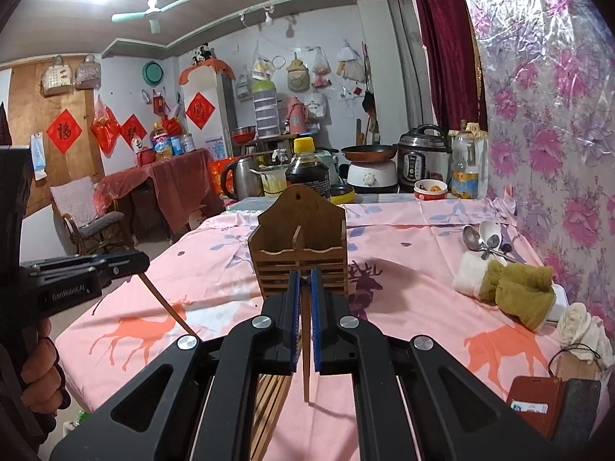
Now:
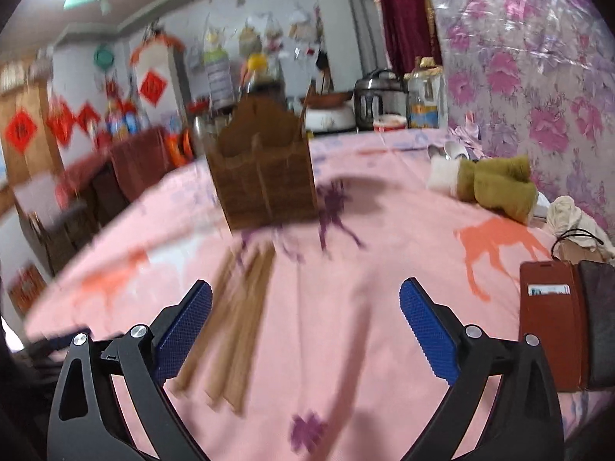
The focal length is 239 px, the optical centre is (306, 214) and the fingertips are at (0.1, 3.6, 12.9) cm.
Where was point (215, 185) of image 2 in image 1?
[253, 262]
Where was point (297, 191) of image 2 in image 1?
[331, 284]
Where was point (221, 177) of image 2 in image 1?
[260, 260]
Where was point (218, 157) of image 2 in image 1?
[259, 247]
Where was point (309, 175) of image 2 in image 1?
[343, 272]
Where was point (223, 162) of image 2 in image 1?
[263, 251]
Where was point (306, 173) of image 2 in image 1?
[341, 272]
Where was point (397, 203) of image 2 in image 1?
[420, 300]
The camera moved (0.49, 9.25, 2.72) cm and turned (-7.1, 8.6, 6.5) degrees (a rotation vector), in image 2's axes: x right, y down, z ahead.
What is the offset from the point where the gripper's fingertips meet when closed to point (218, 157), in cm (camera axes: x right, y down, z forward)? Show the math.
In image 1: (259, 247)
Lens distortion: too large to triangulate
Depth ~ 31.1 cm
Right of the camera ~ -12.3 cm
Down from the camera ~ -8.0 cm
From the fingertips = (right, down, depth) - fingertips = (-12.3, -8.0, 31.1) - (0.1, 3.6, 12.9) = (-12.4, -11.6, 18.2) cm
Is that point where the fingertips would close? no
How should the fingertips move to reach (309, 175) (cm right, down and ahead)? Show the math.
In image 1: (343, 272)
Lens distortion: small
Without the rotation = (343, 272) rotated by (7.1, -8.6, -6.5) degrees = (311, 238)
Parallax in y = 238 - 175 = 63 px
Pixels from centre = 238 - 214 = 24 px
Depth = (focal length * move down - pixels from centre * move ahead) / parallax = (239 * 9.25 - 24 * 2.72) / 63 = (2210.75 - 65.28) / 63 = 2145.47 / 63 = 34.1 cm
Right of the camera = (x - centre x) * depth / focal length = (309 - 306) * 34.1 / 239 = 0.4 cm
Down from the camera = (y - centre y) * depth / focal length = (175 - 214) * 34.1 / 239 = -5.6 cm
From the fingertips = (right, down, depth) - fingertips = (0.4, -5.6, 34.1) - (0.1, 3.6, 12.9) = (0.3, -9.2, 21.2) cm
Is that point where the fingertips would close? no
